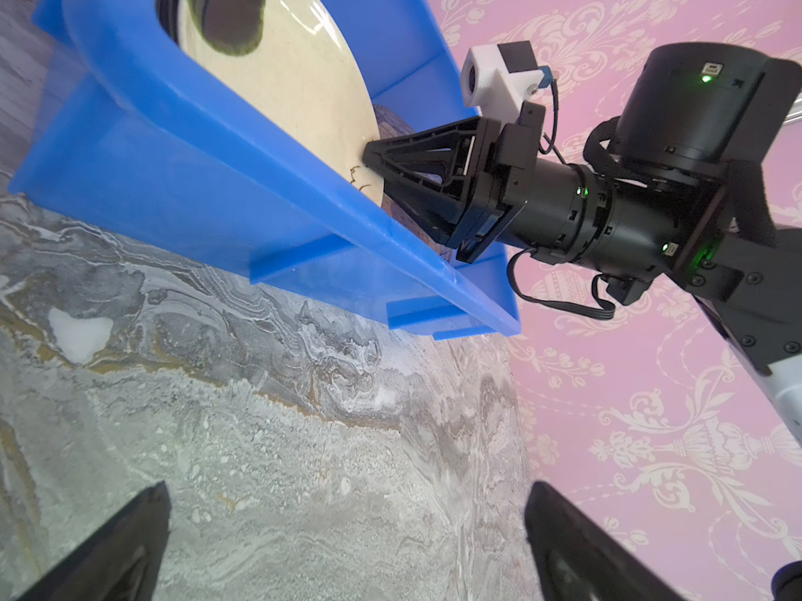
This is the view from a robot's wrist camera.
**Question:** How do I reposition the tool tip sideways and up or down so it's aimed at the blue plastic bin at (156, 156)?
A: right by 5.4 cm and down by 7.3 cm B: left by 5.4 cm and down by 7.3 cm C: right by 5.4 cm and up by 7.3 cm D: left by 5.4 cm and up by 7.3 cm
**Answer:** D: left by 5.4 cm and up by 7.3 cm

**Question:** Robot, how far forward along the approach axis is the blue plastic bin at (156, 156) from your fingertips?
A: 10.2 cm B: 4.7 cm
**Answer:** B: 4.7 cm

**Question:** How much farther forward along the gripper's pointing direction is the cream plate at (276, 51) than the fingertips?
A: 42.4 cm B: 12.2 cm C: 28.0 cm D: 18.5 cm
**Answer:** D: 18.5 cm

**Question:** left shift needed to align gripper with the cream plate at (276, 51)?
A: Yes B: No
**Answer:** A: Yes

